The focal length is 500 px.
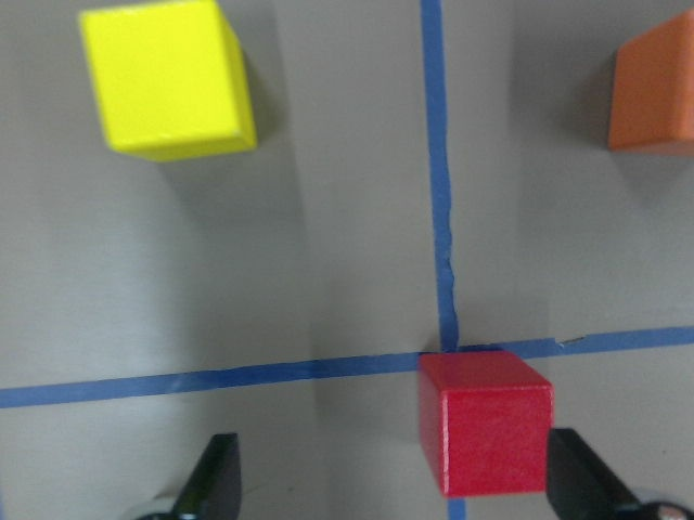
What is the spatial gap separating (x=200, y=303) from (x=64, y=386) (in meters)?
0.09

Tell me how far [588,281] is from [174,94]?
229 mm

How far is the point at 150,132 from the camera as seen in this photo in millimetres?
207

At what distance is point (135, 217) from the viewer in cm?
26.3

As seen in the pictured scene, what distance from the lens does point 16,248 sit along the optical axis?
26.2cm

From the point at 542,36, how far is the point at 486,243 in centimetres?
11.1

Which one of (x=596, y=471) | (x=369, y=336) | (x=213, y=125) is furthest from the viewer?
(x=369, y=336)

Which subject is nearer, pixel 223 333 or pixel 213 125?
pixel 213 125

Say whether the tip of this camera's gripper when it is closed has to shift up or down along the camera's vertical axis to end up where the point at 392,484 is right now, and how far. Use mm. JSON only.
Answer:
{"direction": "down", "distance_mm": 70}

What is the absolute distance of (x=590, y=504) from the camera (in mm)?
118

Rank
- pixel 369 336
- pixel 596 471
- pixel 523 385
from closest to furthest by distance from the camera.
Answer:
pixel 596 471, pixel 523 385, pixel 369 336

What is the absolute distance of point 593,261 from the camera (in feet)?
0.90

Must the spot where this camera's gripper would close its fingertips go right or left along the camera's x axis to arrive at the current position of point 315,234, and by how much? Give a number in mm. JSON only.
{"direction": "left", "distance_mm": 31}

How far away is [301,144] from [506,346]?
0.514 feet

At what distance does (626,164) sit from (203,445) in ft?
0.91

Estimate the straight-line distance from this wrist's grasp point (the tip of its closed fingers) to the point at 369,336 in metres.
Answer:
0.12

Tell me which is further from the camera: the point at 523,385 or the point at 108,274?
the point at 108,274

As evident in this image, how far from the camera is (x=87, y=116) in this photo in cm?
25.6

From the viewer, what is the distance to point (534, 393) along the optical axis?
0.23 metres

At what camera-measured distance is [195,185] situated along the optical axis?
26.1 centimetres

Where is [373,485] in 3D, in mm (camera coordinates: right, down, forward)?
(12, 129, 285)

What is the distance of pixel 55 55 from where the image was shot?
25.2 centimetres

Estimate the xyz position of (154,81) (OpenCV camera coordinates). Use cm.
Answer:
(-8.1, -7.3, 20.5)

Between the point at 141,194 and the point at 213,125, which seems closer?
the point at 213,125

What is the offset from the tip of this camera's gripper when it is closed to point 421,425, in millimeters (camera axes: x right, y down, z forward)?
(26, 33, 114)

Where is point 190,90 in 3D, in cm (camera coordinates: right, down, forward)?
(-6.7, -7.0, 20.7)

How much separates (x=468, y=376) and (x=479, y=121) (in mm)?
131
